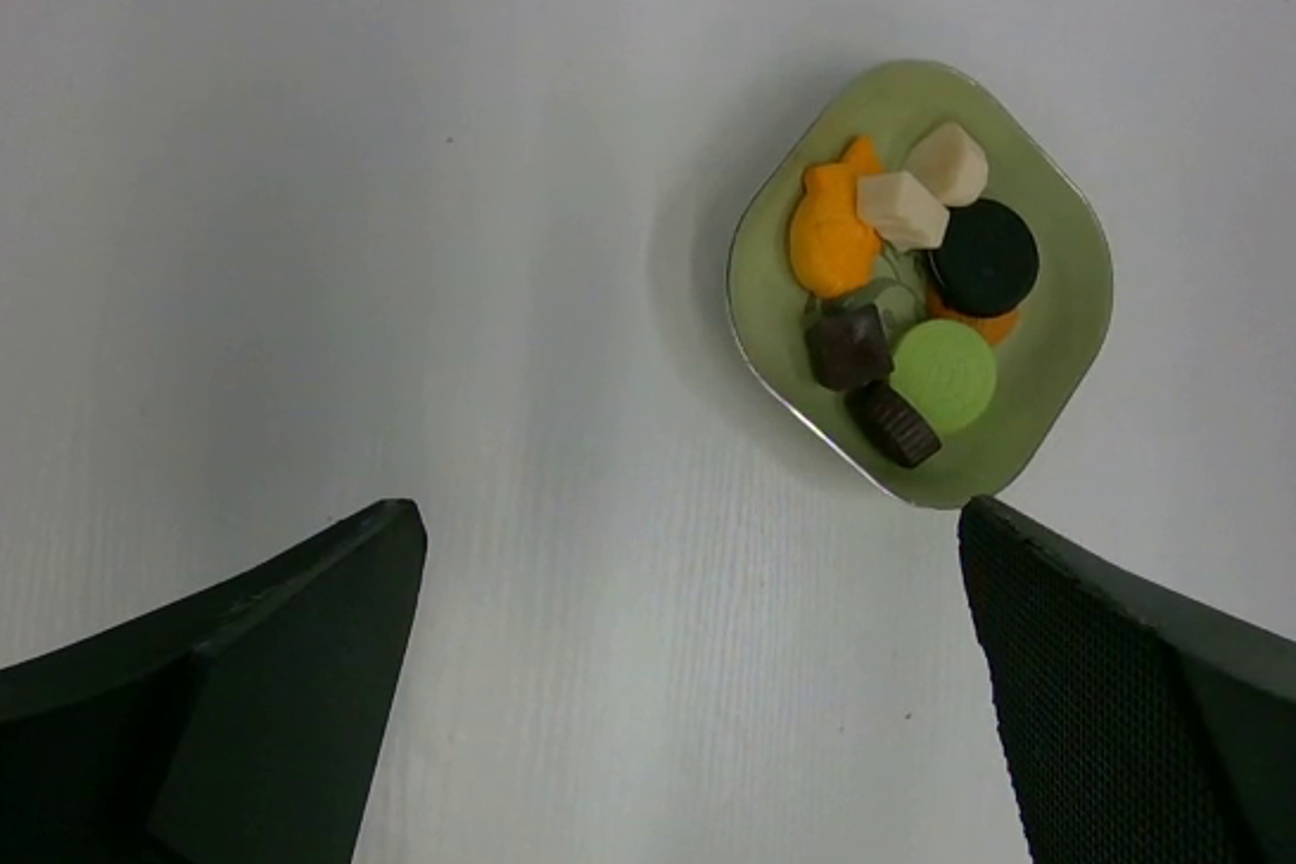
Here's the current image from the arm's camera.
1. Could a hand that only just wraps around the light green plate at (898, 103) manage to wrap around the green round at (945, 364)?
yes
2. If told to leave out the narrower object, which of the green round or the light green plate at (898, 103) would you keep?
the light green plate
